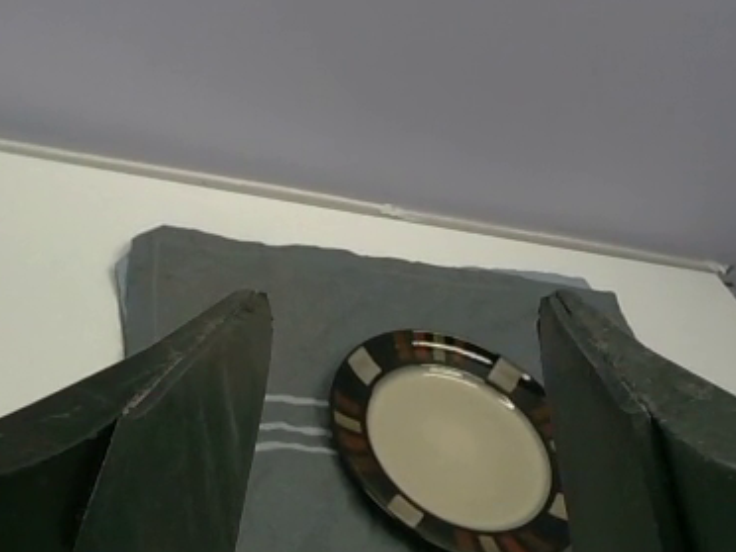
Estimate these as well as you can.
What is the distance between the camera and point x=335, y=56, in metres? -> 0.765
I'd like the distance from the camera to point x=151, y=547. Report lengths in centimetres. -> 9.2
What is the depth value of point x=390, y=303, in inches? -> 29.0
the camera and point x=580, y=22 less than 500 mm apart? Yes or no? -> no
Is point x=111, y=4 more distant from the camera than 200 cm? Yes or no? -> no
